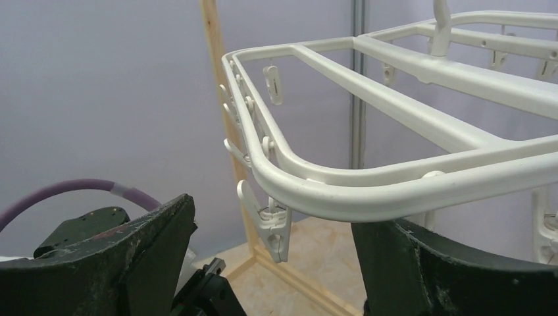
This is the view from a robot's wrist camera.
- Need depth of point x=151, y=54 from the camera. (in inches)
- 21.2 inches
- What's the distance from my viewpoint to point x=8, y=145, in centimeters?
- 49.4 centimeters
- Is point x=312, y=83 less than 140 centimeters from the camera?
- yes
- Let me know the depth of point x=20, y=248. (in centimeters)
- 56.4 centimeters
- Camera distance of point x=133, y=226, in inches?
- 3.8 inches
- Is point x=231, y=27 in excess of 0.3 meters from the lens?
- yes
